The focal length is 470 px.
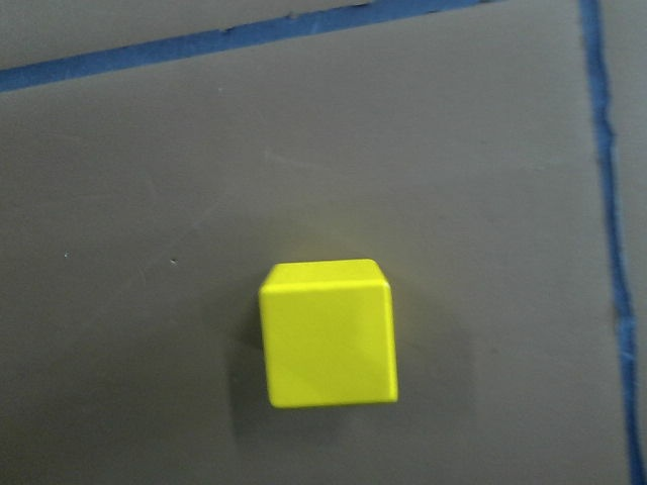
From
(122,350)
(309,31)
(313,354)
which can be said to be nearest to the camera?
(313,354)

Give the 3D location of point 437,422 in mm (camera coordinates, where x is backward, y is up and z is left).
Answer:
(-239, -91, -58)

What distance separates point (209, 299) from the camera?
23.1 cm

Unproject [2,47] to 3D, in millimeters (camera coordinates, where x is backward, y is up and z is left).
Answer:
(-216, 91, 149)

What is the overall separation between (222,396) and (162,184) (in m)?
0.110

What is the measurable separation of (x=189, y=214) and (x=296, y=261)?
56mm

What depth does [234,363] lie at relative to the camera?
9.28 inches

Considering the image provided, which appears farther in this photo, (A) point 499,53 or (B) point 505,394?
(B) point 505,394

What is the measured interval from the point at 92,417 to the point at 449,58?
249 mm

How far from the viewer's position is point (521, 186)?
0.733 ft

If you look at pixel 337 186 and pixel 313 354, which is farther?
pixel 337 186

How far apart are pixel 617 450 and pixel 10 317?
315mm

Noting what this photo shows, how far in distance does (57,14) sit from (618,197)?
275 millimetres

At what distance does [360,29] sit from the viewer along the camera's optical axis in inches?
8.43

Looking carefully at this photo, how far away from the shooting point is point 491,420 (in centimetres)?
23.9

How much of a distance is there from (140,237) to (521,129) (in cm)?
18.8

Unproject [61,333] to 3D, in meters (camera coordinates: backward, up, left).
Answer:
(-0.234, -0.044, 0.131)

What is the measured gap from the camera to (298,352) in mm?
182

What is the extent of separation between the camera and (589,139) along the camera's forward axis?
0.723 feet

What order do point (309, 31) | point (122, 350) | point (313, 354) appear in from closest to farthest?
point (313, 354) < point (309, 31) < point (122, 350)

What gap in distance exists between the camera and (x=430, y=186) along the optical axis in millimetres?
223

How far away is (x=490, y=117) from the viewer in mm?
219

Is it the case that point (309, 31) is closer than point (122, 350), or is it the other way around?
point (309, 31)
